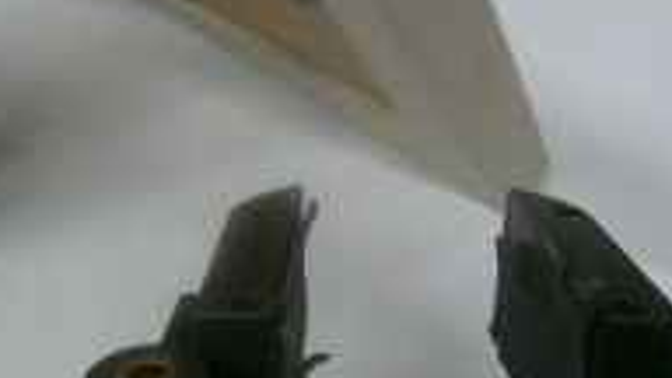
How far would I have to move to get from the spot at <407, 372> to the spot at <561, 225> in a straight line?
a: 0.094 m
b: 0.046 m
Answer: a
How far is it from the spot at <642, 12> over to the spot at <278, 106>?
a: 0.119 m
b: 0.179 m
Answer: a
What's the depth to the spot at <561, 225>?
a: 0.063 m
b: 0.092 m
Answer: b
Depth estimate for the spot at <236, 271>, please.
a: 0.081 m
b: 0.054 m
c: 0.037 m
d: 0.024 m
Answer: a
